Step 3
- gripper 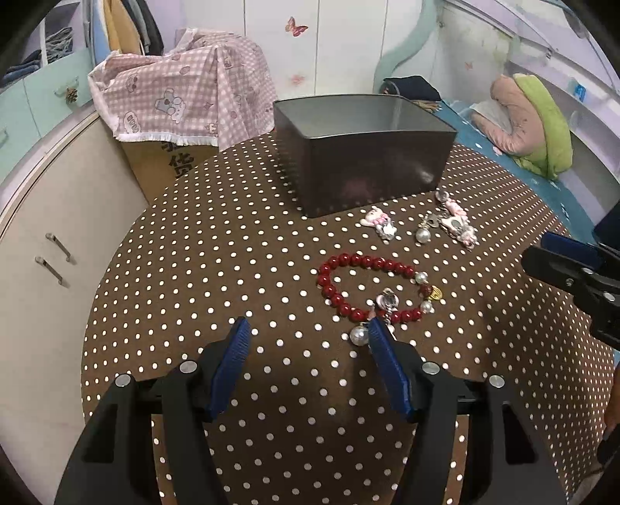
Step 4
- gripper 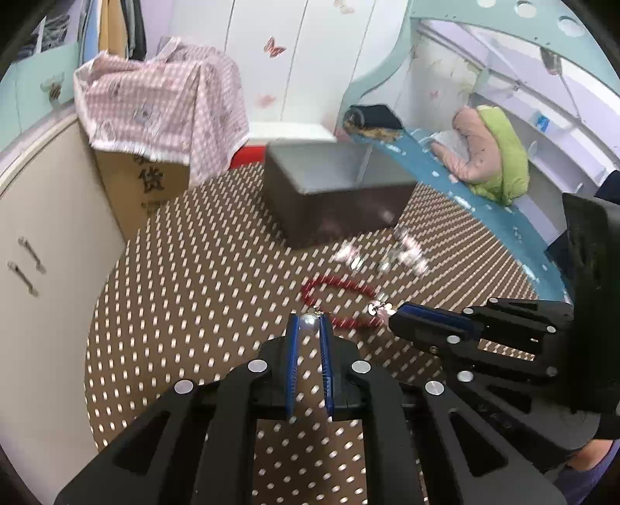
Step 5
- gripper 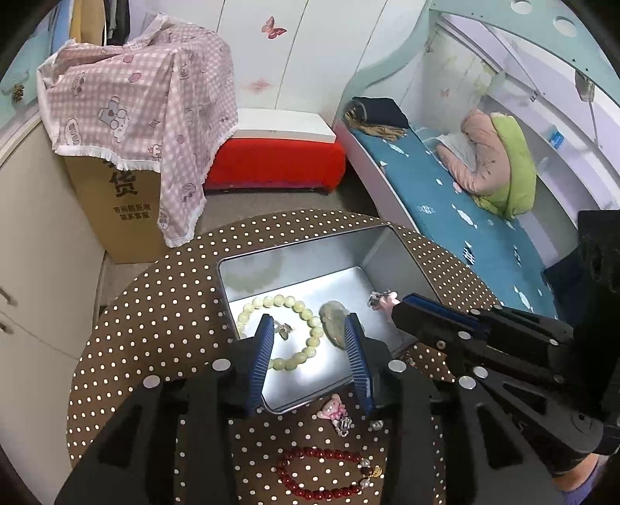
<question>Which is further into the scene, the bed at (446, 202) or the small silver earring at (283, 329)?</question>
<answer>the bed</answer>
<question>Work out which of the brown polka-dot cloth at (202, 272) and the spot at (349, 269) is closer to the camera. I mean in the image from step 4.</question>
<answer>the brown polka-dot cloth at (202, 272)</answer>
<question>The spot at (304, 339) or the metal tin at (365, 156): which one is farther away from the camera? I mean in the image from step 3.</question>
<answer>the metal tin at (365, 156)</answer>
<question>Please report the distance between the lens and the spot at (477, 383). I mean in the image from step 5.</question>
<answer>6.4 cm</answer>
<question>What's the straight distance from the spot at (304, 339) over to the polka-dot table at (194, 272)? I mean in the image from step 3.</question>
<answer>9.1 cm</answer>
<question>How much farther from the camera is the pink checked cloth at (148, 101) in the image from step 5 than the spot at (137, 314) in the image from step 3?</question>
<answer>23.0 cm</answer>
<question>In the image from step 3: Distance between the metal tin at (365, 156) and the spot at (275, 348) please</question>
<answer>13.8 cm</answer>
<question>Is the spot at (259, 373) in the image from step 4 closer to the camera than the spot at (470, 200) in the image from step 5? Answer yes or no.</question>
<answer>yes</answer>
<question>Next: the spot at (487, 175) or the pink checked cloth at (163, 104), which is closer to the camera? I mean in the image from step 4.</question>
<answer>the pink checked cloth at (163, 104)</answer>
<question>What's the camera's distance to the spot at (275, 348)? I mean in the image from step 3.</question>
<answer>12.8 cm</answer>
